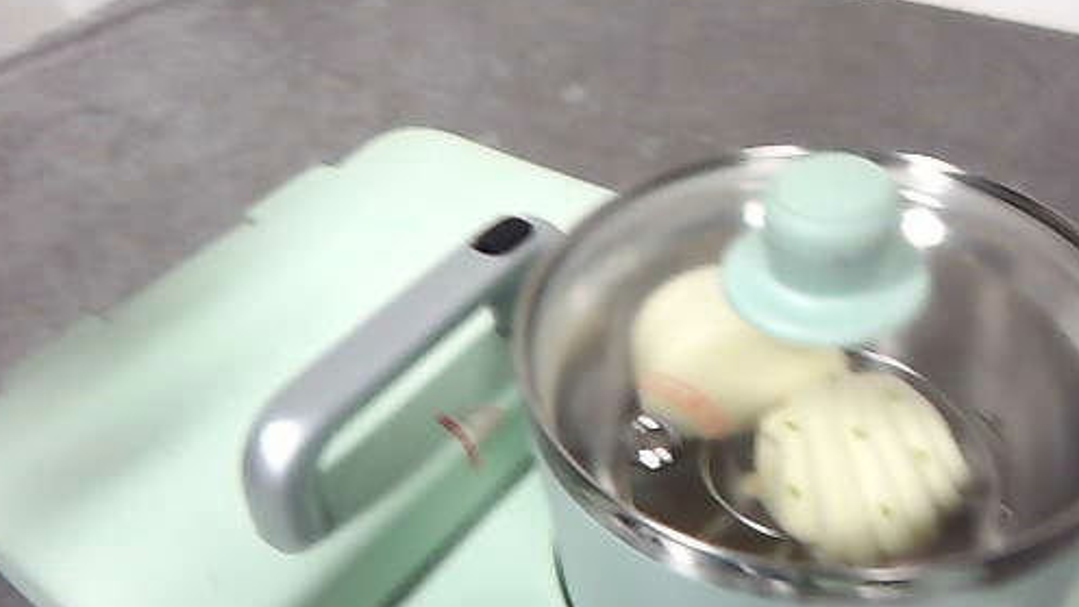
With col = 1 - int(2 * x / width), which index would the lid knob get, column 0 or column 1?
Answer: column 0
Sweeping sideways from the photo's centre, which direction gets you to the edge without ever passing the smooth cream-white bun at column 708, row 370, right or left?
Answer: left
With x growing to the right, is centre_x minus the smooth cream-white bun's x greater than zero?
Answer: no
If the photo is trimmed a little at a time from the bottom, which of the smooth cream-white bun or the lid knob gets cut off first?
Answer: the smooth cream-white bun
